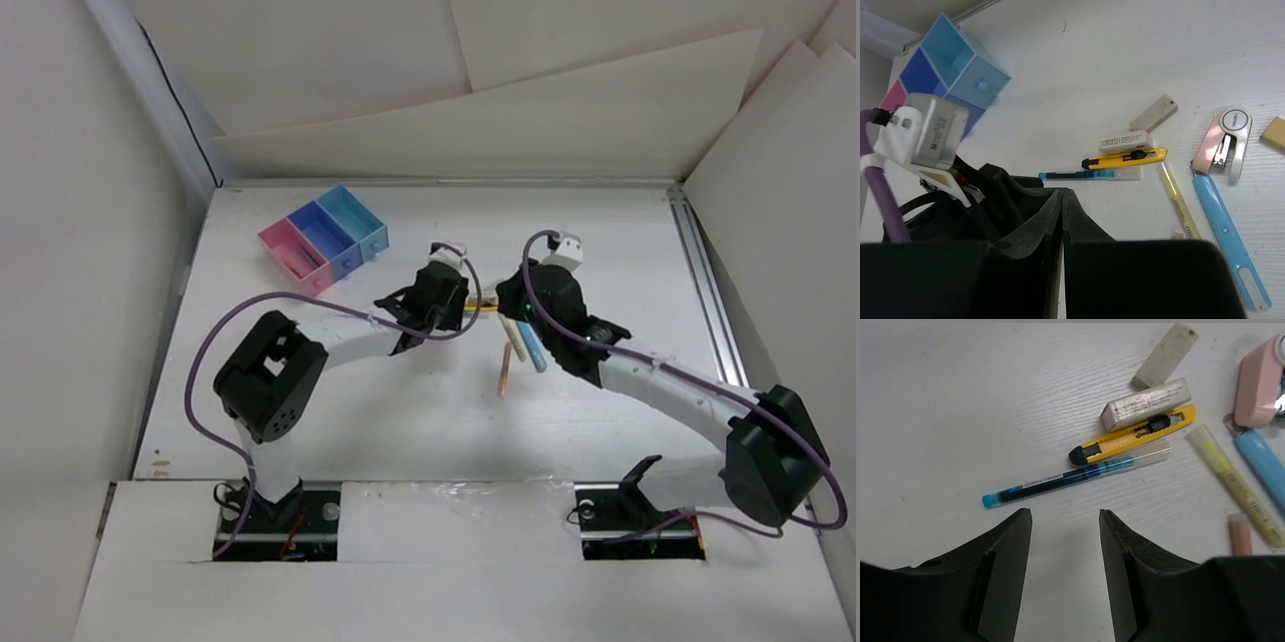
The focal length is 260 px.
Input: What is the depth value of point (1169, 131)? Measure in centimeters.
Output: 29.5cm
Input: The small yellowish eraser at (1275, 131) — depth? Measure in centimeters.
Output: 23.5cm
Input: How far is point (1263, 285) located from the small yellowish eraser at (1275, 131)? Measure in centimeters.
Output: 13.7cm
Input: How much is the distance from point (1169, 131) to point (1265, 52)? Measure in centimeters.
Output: 12.0cm
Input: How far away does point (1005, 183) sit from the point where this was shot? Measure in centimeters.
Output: 18.9cm
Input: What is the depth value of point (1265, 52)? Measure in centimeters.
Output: 26.3cm
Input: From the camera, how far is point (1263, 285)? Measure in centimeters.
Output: 22.7cm
